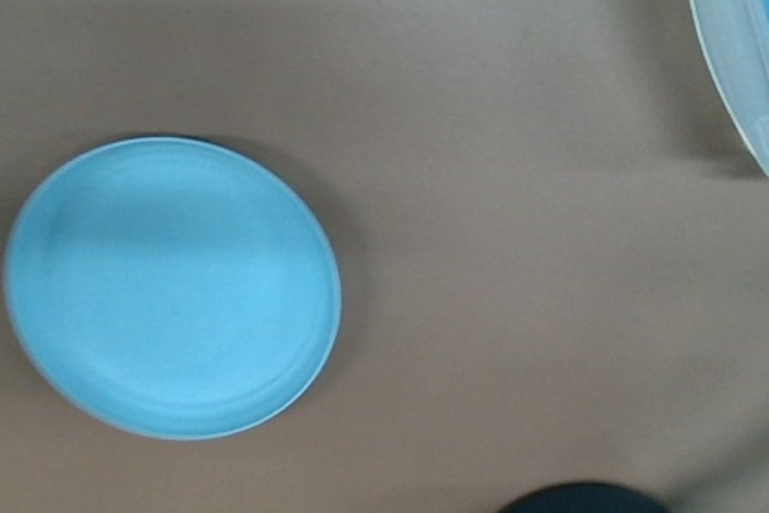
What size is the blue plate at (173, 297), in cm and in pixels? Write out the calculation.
Real span ≈ 20.6 cm
Edges: (6, 288), (339, 288)
Apparent span = 339 - 6 = 333 px
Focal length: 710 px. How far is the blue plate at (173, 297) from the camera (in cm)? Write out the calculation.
Distance from the camera = focal length · real span / apparent span = 710 · 20.6 / 333 = 43.9 cm
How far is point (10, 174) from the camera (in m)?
0.42
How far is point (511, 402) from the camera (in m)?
0.47
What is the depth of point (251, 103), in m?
0.40
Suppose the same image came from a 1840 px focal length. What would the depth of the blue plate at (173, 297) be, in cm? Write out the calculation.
Distance from the camera = focal length · real span / apparent span = 1840 · 20.6 / 333 = 113.8 cm
